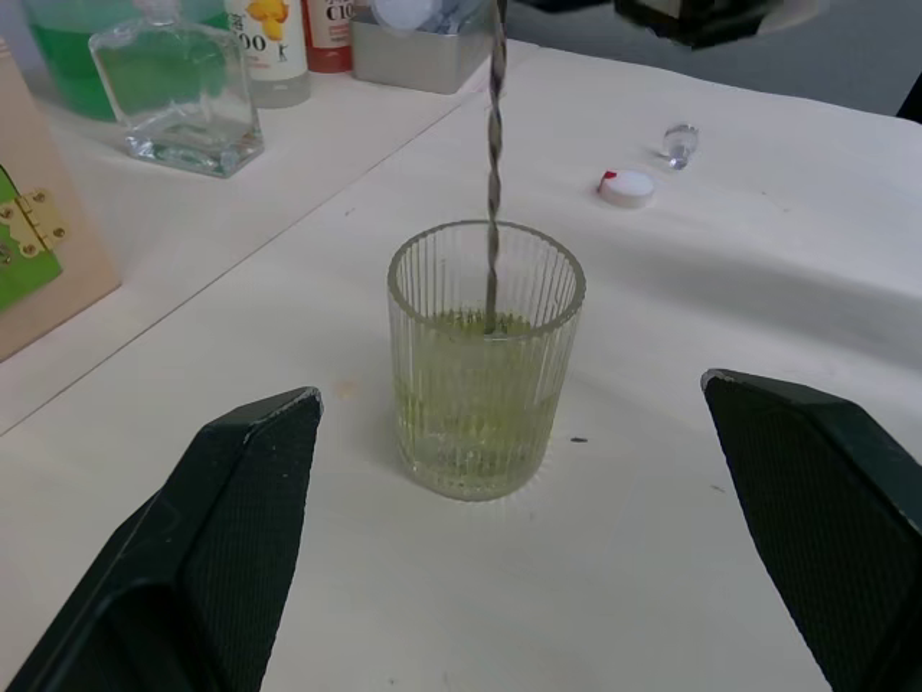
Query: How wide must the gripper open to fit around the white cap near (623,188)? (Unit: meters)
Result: 0.04
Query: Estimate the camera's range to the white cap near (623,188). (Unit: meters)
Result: 0.41
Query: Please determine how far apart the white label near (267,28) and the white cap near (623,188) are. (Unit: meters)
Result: 0.31
